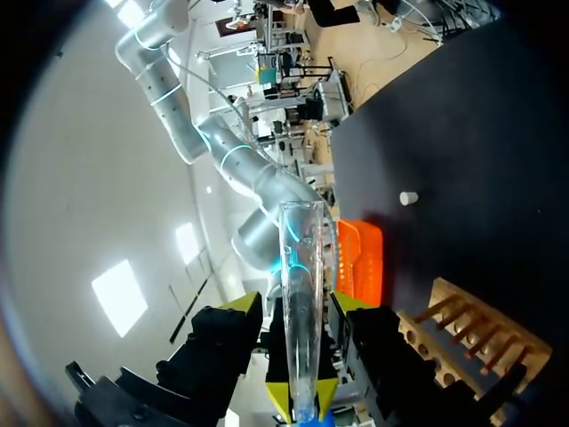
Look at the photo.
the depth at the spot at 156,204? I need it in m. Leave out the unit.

2.13

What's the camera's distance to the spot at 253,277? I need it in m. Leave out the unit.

5.59

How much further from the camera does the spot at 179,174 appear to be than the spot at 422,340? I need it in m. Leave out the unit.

2.74

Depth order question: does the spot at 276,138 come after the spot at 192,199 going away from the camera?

yes

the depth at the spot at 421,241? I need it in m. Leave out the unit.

0.26

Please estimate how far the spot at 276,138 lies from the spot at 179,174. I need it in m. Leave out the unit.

2.47

